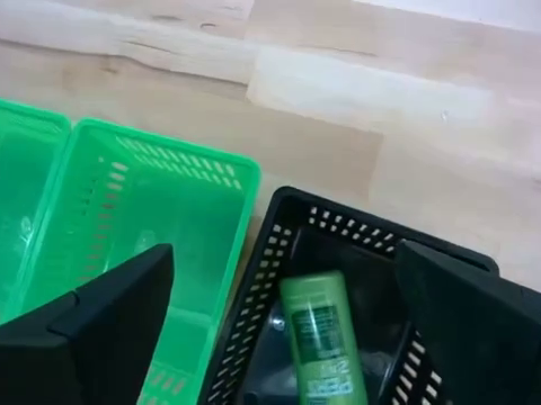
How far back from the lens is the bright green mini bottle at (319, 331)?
20.5 centimetres.

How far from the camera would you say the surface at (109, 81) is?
27.1 centimetres.

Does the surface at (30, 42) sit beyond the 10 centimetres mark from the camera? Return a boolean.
True

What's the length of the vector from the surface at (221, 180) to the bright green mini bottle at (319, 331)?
10.7 centimetres.

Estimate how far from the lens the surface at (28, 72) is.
28.1 centimetres.

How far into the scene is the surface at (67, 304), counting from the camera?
6.8 centimetres.

